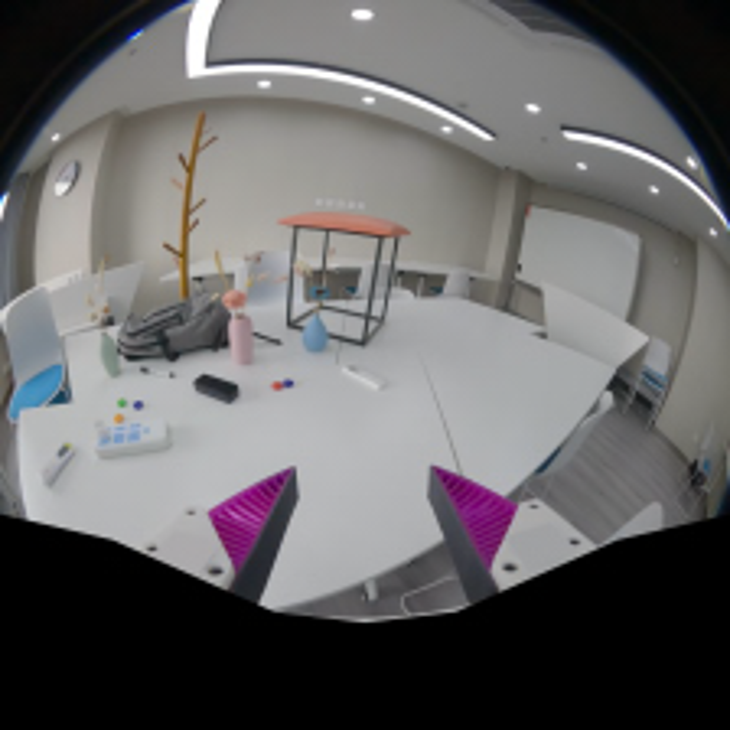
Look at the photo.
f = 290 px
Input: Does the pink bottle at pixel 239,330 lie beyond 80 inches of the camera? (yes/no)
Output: No
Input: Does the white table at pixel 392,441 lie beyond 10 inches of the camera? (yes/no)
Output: Yes
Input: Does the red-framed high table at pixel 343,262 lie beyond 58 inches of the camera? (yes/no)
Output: Yes
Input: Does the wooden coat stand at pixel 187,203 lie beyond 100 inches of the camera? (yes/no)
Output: No
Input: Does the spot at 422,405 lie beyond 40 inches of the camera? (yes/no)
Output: No
